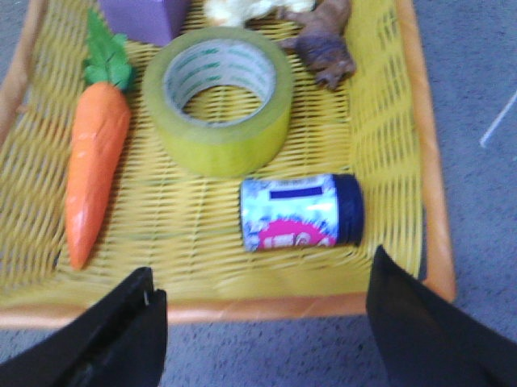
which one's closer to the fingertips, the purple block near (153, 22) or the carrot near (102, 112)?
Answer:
carrot
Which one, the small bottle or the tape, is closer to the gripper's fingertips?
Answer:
small bottle
